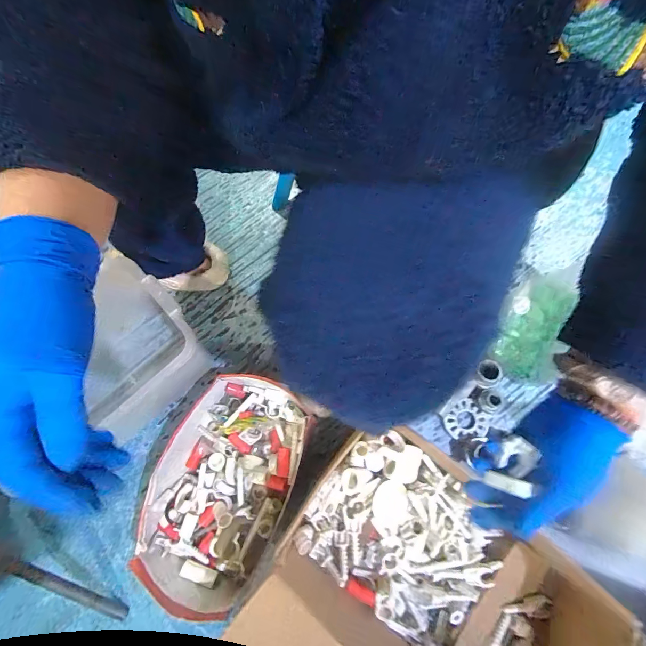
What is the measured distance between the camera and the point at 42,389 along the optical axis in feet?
0.589

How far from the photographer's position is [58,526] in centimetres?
64.6

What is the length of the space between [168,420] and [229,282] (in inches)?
11.79

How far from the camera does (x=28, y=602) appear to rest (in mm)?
604

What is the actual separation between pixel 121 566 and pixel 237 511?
252 millimetres

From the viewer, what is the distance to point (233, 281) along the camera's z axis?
29.27 inches

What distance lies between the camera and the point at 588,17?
116 mm

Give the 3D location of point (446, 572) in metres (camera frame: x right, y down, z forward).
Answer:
(0.184, 0.372, 0.520)

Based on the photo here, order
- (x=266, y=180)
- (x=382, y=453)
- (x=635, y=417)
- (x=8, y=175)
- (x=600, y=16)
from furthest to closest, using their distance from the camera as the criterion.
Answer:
(x=266, y=180) > (x=382, y=453) > (x=635, y=417) > (x=8, y=175) > (x=600, y=16)

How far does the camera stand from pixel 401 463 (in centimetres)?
52.0

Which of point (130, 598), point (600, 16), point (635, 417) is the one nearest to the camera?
point (600, 16)

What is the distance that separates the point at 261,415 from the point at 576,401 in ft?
1.592

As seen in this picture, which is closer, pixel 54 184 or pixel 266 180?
pixel 54 184

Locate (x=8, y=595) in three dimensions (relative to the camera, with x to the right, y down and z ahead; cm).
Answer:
(-55.0, 47.5, 60.7)

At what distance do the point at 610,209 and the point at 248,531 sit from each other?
2.039ft

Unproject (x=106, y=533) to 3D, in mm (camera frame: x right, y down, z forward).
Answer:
(-386, 376, 621)

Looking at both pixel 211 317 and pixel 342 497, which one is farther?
pixel 211 317

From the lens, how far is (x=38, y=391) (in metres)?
0.179

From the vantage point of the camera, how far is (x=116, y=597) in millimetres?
595

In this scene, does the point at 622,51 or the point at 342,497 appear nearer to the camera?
the point at 622,51

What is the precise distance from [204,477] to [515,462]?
488mm

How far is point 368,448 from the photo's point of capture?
537 millimetres

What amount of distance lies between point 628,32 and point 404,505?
1.830 feet
